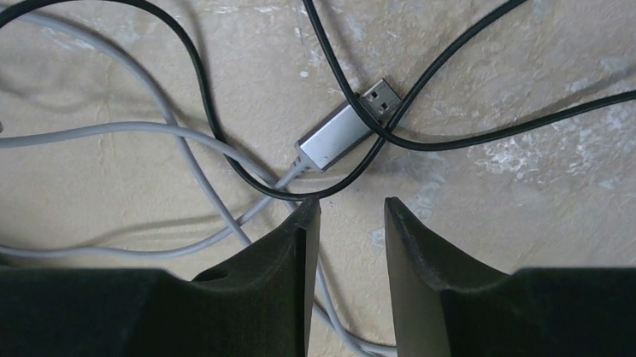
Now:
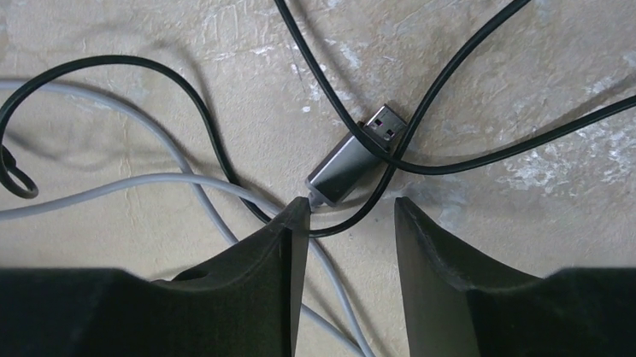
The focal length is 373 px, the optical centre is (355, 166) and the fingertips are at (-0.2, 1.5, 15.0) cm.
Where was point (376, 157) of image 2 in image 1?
[368, 128]
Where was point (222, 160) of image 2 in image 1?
[211, 115]
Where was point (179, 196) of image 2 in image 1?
[159, 147]
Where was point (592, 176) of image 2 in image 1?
[559, 166]
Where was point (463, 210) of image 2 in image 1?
[441, 187]
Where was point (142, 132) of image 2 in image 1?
[126, 78]
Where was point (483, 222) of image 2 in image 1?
[457, 200]
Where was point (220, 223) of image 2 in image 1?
[202, 180]
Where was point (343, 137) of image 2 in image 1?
[337, 106]
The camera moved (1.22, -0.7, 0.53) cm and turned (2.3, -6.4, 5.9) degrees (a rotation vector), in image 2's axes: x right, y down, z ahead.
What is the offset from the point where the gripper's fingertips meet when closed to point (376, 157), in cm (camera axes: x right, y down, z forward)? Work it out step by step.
Match in image 1: (368, 128)
Lens distortion: small
Without the rotation = (368, 128) rotated by (-2.3, 6.4, -5.9) degrees = (407, 139)
Disparity in x = 407 − 376 = 31 px
Pixels from centre = 407 − 355 = 52 px
Depth = (focal length × move right − pixels from centre × move ahead) / disparity = (373 × 1.22 − 52 × 0.53) / 31 = (455.06 − 27.56) / 31 = 427.5 / 31 = 13.8 cm
Right of the camera = (x − centre x) × depth / focal length = (376 − 355) × 13.8 / 373 = 0.8 cm
Down from the camera = (y − centre y) × depth / focal length = (157 − 166) × 13.8 / 373 = -0.3 cm
Offset = (right, down, depth) − fingertips = (0.8, -0.3, 13.8) − (-0.2, 1.5, 15.0) = (1.0, -1.8, -1.2) cm
Is that point where the fingertips would close? no
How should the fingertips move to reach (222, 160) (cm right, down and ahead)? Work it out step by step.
Match in image 1: (211, 115)
Lens distortion: small
Without the rotation = (211, 115) rotated by (-2.3, 6.4, -5.9) degrees = (254, 144)
Disparity in x = 254 − 222 = 32 px
Pixels from centre = 254 − 355 = -101 px
Depth = (focal length × move right − pixels from centre × move ahead) / disparity = (373 × 1.22 − (-101) × 0.53) / 32 = (455.06 − (-53.53)) / 32 = 508.59 / 32 = 15.9 cm
Right of the camera = (x − centre x) × depth / focal length = (222 − 355) × 15.9 / 373 = -5.7 cm
Down from the camera = (y − centre y) × depth / focal length = (160 − 166) × 15.9 / 373 = -0.3 cm
Offset = (right, down, depth) − fingertips = (-5.7, -0.3, 15.9) − (-0.2, 1.5, 15.0) = (-5.5, -1.8, 0.9) cm
Is that point where the fingertips would close? no
